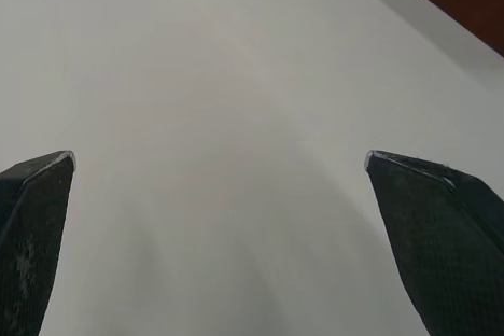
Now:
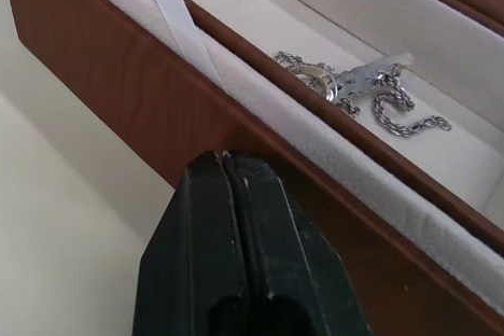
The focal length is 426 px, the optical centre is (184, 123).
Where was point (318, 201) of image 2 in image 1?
out of view
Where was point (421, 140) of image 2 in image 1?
out of view
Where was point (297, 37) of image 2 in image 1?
out of view
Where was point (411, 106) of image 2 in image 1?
out of view
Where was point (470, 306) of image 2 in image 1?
on the gripper
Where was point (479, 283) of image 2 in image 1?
out of view
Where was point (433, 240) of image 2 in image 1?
out of view
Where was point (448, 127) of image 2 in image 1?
out of view
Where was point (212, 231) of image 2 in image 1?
on the gripper
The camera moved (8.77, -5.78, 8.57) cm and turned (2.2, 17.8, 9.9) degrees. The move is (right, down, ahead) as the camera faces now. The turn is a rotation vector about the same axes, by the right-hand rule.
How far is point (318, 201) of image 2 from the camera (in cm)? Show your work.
Same point in image 1: out of view, so can't triangulate
Depth ≈ 8.8 cm
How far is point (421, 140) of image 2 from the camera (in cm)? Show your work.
Same point in image 1: out of view, so can't triangulate
Depth ≈ 14.1 cm
